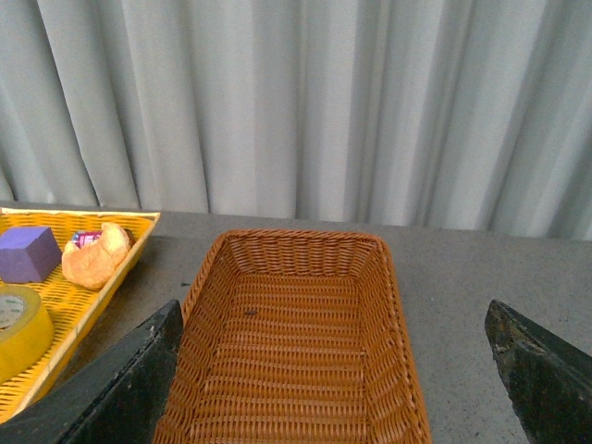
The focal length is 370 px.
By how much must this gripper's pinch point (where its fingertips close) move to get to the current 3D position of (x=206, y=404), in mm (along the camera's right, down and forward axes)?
(-96, 153, 259)

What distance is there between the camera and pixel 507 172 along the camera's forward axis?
2.185ft

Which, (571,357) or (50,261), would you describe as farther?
(50,261)

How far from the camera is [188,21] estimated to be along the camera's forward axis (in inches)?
22.16

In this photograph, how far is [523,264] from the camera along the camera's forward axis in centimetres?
59.4

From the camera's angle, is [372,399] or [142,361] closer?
[142,361]

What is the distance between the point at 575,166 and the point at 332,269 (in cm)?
44.6

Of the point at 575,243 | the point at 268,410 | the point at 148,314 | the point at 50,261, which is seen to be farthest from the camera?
the point at 575,243

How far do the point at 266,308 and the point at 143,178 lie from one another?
0.404 metres

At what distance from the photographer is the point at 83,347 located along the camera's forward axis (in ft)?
1.441

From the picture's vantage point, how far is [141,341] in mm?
84

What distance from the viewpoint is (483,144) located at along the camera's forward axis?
607mm

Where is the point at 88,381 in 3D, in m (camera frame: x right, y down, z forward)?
(-0.041, 0.031, 0.072)

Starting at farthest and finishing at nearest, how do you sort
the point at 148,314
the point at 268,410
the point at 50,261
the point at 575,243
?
the point at 575,243
the point at 50,261
the point at 148,314
the point at 268,410

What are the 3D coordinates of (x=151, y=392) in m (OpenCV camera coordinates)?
(-0.034, 0.039, 0.086)

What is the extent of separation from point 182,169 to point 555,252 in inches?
26.42

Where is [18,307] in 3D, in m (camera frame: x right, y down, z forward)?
(-0.314, 0.092, 0.413)

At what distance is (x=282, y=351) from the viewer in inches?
16.47

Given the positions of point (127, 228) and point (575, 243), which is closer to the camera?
point (127, 228)

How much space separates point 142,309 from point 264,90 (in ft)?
1.232

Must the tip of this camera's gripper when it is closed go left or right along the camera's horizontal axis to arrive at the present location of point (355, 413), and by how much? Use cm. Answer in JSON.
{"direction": "right", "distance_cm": 4.9}

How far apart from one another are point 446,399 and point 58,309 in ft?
1.602

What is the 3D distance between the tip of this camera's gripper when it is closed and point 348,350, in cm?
34.6

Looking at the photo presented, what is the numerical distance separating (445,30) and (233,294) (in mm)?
488

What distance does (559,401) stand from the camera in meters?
0.071

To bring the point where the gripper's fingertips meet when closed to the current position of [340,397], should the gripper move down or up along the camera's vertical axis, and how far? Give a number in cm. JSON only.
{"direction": "down", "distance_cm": 15.0}

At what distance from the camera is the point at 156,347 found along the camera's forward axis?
0.288 feet
